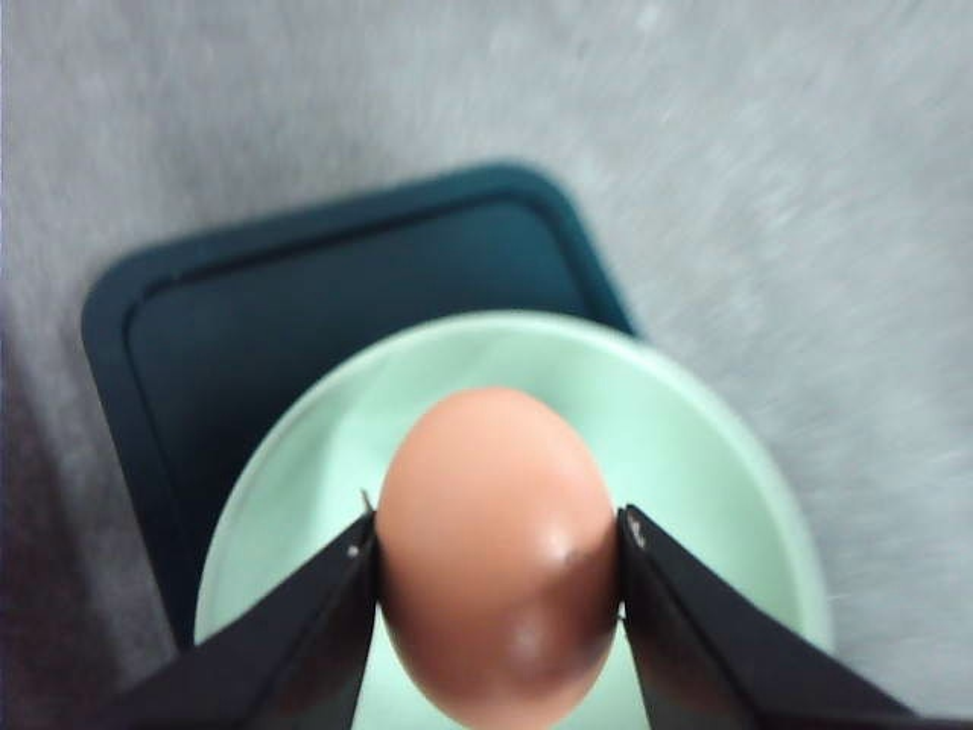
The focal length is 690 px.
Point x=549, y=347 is 0.055 m above the table.
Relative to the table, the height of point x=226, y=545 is 0.057 m.
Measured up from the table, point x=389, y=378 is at 0.051 m.
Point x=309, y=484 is 0.042 m above the table.
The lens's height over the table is 0.215 m.
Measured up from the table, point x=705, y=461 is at 0.051 m.
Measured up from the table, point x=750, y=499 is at 0.057 m.
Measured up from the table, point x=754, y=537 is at 0.054 m.
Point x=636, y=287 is 0.000 m above the table.
